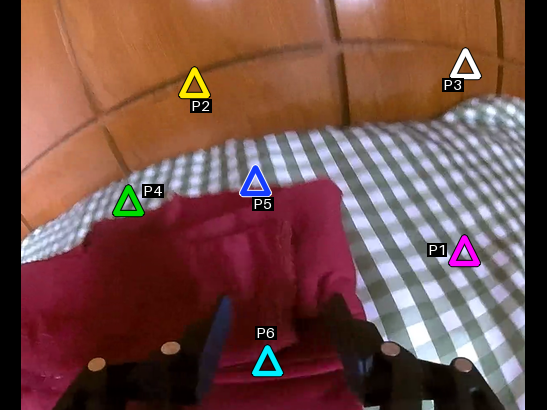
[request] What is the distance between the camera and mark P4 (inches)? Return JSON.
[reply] {"result_in": 13.3}
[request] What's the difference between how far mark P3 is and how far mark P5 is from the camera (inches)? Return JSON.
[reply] {"result_in": 1.7}
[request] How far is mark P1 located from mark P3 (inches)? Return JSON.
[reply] {"result_in": 15.8}
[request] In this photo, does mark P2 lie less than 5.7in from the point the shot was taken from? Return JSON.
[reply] {"result": false}
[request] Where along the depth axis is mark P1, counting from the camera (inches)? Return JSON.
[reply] {"result_in": 6.9}
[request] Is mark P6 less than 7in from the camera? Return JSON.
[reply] {"result": true}
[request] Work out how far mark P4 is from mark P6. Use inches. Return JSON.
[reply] {"result_in": 12.3}
